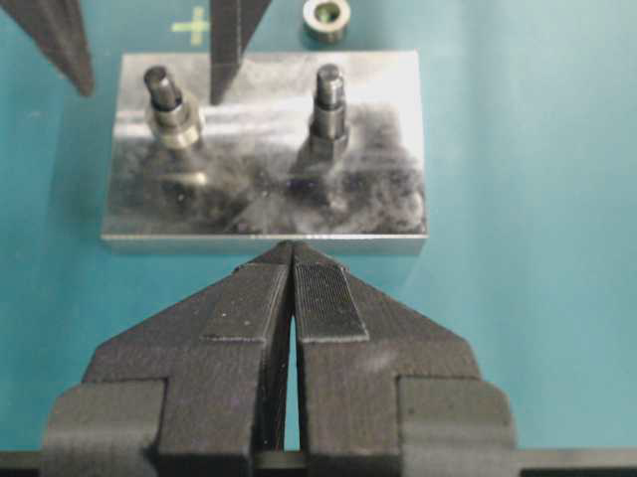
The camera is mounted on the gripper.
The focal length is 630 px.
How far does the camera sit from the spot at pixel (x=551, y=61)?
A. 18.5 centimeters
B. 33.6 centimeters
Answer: B
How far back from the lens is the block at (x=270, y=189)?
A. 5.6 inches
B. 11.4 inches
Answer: B
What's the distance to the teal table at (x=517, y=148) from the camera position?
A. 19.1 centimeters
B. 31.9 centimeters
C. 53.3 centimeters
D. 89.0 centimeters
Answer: B
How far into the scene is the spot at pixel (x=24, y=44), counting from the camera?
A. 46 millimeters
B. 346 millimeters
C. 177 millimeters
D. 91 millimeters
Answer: B
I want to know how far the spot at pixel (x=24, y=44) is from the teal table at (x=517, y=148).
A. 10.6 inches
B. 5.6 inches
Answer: A
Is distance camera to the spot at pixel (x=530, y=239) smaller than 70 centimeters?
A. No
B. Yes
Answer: B
